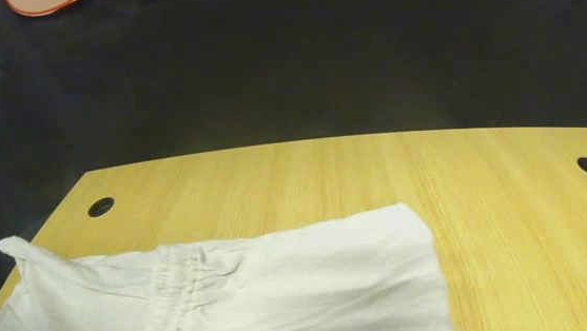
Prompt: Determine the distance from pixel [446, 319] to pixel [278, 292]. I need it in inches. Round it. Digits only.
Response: 7

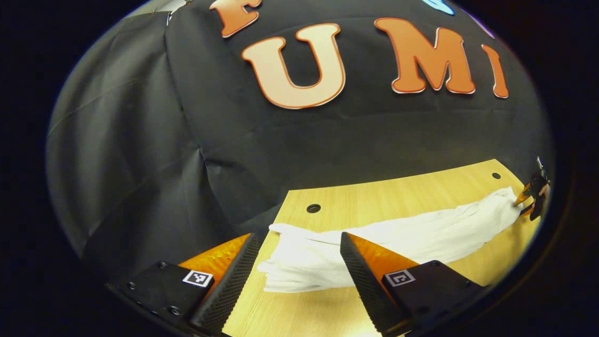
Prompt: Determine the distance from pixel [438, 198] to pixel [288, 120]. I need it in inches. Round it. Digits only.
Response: 20

